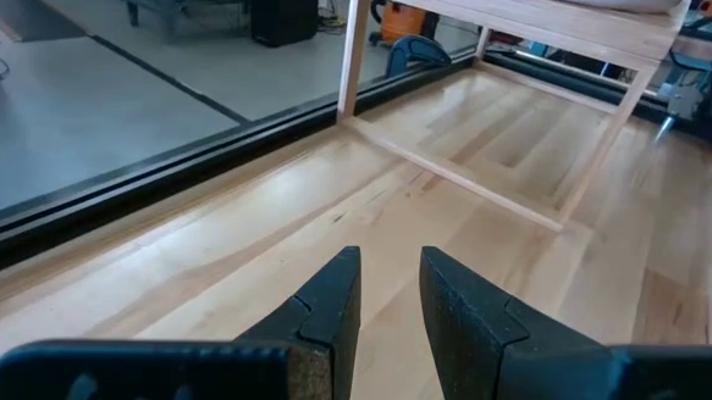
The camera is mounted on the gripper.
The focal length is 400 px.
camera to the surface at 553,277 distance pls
Looks like 29.2 cm.
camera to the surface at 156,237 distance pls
Looks like 27.3 cm.
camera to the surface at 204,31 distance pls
Looks like 355.6 cm.
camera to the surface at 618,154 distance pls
Looks like 48.6 cm.
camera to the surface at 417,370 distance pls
Looks like 21.8 cm.
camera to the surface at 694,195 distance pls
Looks like 42.4 cm.
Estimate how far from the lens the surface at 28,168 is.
It's about 168.4 cm away.
